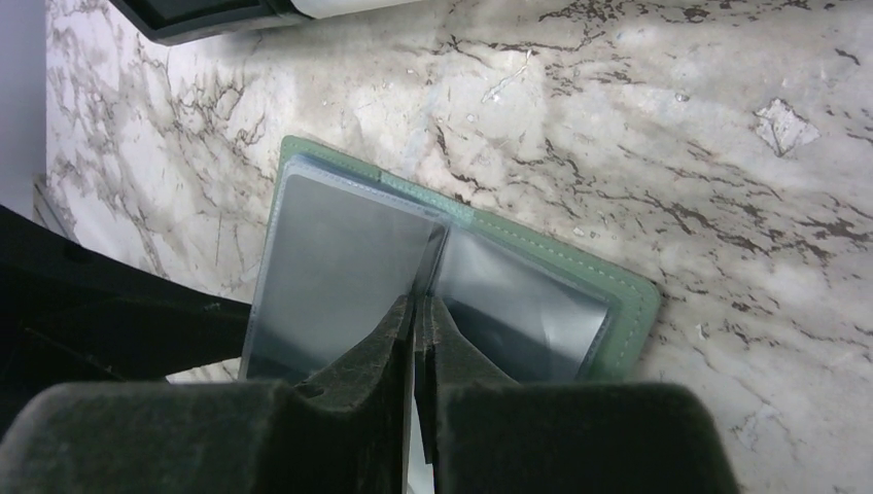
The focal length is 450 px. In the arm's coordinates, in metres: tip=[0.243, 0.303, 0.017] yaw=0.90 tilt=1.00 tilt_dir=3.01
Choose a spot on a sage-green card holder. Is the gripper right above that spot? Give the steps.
Sage-green card holder: pixel (374, 241)
Going straight down, the gripper lands at: (435, 301)
Gap right in the picture ≈ -0.018 m
Gap up in the picture ≈ 0.021 m
Picture right, in the arm's axes = (cos(yaw), sin(yaw)) = (cos(0.90), sin(0.90)) = (0.622, 0.783)
Picture up, in the arm's axes = (-sin(yaw), cos(yaw)) = (-0.783, 0.622)
Move = gap right × picture right + gap up × picture up = -0.018 × (0.622, 0.783) + 0.021 × (-0.783, 0.622) = (-0.028, -0.001) m
Target = tip + move = (0.243, 0.303) + (-0.028, -0.001) = (0.215, 0.302) m
Length of the move = √((-0.028)² + (-0.001)²) = 0.028 m
Lined up (within 0.02 m)? 0.028 ≥ 0.02, so no
